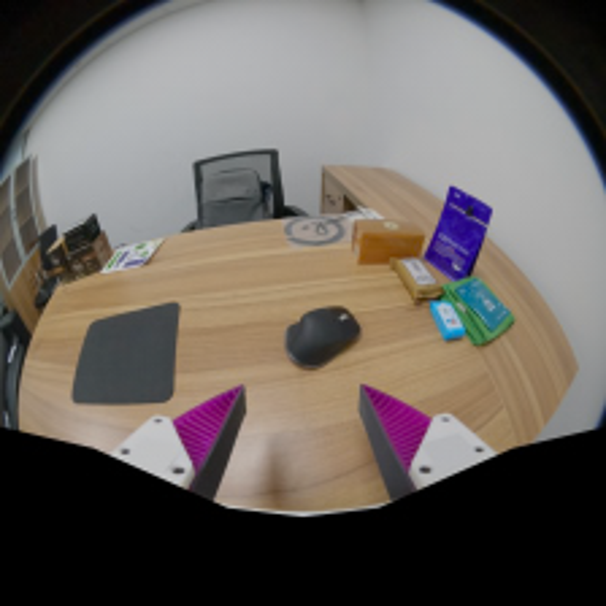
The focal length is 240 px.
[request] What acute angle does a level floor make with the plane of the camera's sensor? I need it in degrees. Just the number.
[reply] 45
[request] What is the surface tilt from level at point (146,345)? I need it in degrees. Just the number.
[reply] 0
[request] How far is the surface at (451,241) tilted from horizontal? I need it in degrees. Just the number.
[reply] 77
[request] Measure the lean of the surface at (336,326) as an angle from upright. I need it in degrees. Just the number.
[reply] 64
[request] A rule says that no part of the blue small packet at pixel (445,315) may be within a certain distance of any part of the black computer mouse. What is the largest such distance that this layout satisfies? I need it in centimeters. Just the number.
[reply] 15.2
